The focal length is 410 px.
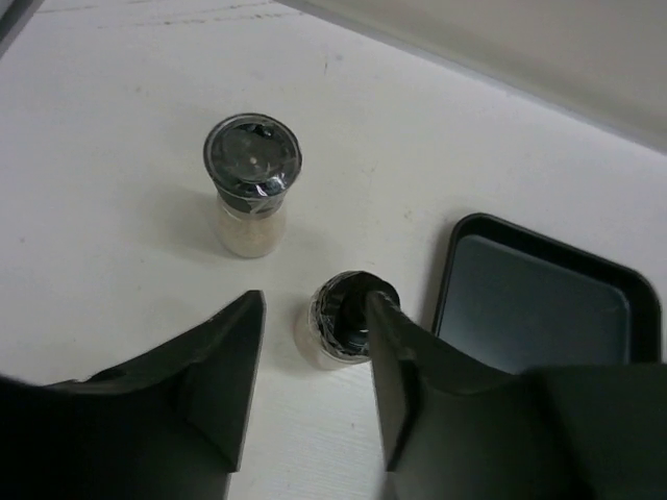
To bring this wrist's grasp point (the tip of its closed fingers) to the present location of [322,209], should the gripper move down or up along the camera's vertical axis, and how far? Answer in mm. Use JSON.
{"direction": "up", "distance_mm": 62}

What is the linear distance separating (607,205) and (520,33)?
223 mm

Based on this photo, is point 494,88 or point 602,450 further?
point 494,88

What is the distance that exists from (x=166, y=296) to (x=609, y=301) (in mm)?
452

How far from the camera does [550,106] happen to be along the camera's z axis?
50.5 cm

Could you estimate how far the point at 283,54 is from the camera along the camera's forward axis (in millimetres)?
450

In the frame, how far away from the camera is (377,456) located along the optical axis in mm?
344

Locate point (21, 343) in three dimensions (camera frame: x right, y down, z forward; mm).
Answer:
(-241, 69, 319)

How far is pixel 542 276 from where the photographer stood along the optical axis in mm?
428

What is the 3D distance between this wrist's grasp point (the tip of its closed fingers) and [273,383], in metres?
0.22

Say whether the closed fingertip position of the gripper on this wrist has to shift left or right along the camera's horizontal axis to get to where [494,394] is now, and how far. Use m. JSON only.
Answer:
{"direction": "right", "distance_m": 0.023}

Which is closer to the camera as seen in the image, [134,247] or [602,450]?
[602,450]

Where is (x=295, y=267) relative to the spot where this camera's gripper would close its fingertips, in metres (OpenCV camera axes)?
(-0.023, -0.006, 0.229)

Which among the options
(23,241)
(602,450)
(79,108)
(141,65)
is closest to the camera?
(602,450)

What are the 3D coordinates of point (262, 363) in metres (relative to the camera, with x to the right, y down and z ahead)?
(-0.055, 0.092, 0.348)

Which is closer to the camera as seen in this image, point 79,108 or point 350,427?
point 350,427

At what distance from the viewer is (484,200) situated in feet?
1.45

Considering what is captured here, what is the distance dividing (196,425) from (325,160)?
36.5 cm

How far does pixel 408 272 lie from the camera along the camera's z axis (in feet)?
1.31

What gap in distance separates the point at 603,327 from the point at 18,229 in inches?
22.45

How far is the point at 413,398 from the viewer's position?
2.87 inches

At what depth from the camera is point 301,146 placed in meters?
0.42

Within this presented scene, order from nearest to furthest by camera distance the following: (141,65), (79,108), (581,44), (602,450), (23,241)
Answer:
(602,450) → (23,241) → (79,108) → (141,65) → (581,44)

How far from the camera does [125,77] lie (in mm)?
405

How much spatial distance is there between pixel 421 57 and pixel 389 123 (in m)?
0.11

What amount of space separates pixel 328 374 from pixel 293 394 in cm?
3.5

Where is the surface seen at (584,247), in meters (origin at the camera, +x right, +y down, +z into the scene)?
(0.288, -0.010, 0.449)
